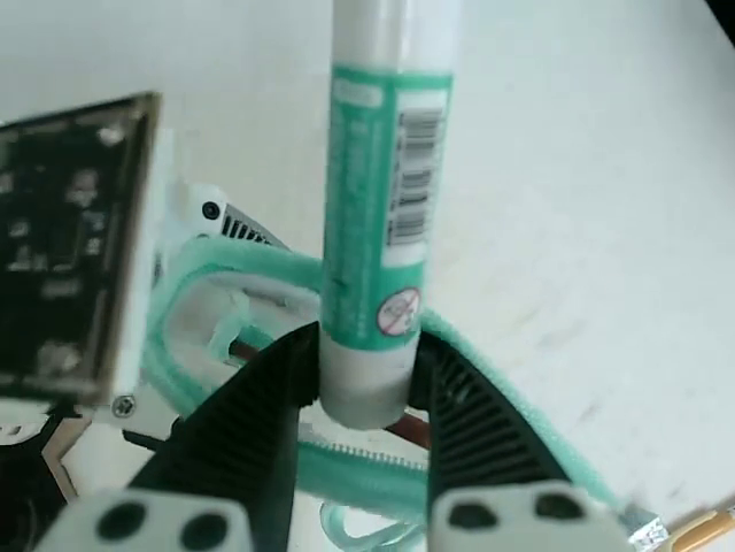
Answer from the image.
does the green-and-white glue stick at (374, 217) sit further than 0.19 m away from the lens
No
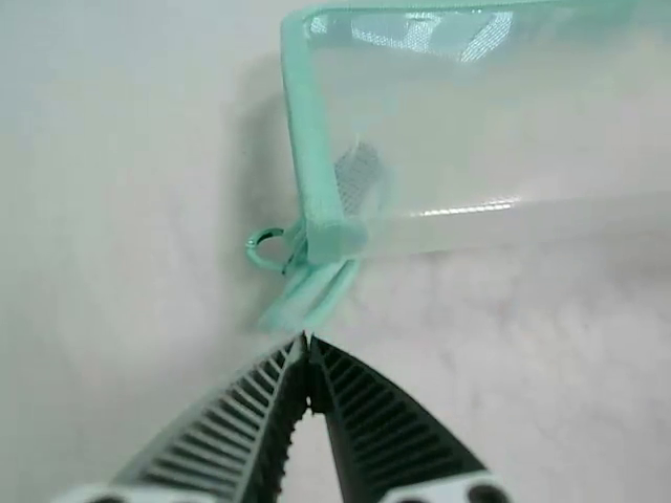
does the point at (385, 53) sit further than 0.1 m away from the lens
Yes
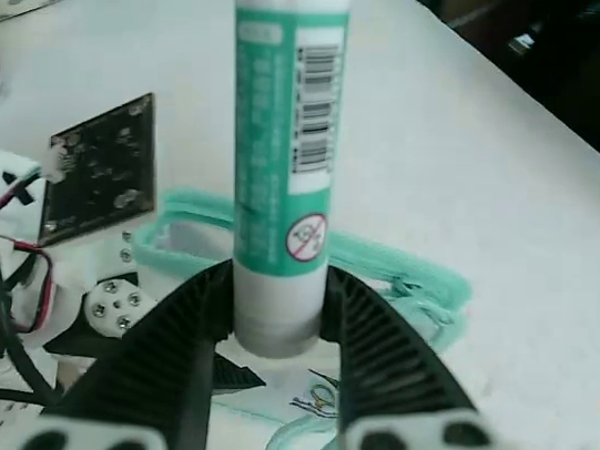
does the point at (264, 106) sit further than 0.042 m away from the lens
Yes
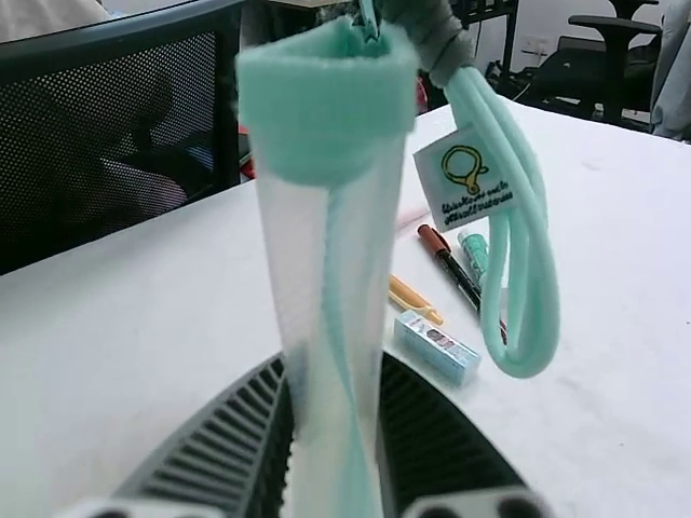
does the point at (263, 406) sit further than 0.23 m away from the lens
No
